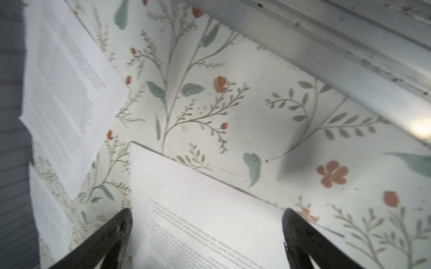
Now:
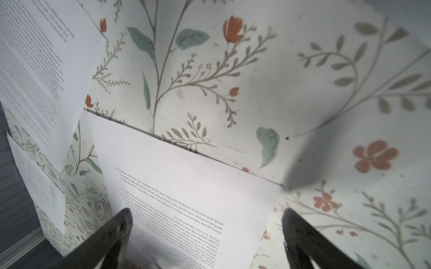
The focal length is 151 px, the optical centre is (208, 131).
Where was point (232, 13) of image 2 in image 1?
[219, 74]
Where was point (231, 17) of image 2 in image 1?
[219, 76]
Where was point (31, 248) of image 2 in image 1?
out of view
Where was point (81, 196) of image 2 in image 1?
[89, 225]
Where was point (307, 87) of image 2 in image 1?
[275, 122]
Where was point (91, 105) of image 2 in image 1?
[112, 137]
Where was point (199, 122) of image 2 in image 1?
[198, 150]
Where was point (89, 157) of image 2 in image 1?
[103, 183]
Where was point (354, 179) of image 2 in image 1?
[323, 194]
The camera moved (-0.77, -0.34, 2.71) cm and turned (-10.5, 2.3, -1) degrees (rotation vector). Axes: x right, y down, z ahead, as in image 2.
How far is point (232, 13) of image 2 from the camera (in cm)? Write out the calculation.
Match in image 1: (219, 74)
Lens distortion: small, but non-square pixels can throw off triangulation
Depth ~ 7.8 cm
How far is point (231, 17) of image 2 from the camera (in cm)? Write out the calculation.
Match in image 1: (219, 76)
Lens distortion: small, but non-square pixels can throw off triangulation
Depth ~ 7.9 cm
